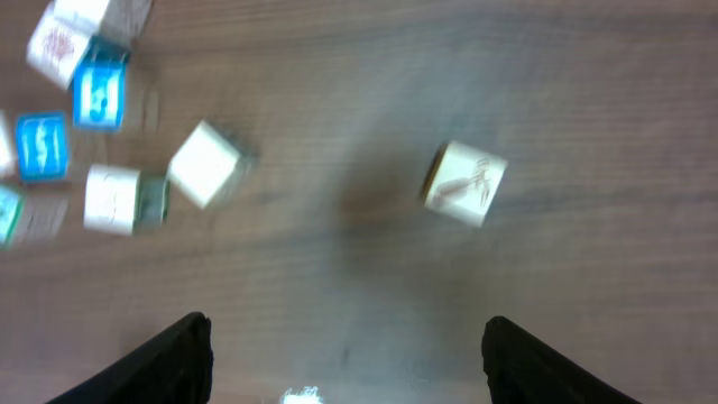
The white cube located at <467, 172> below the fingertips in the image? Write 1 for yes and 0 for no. 0
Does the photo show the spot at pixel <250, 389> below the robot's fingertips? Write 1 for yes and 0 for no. 1
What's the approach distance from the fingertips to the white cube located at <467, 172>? 10 cm
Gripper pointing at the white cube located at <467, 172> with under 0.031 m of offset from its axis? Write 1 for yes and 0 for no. 0
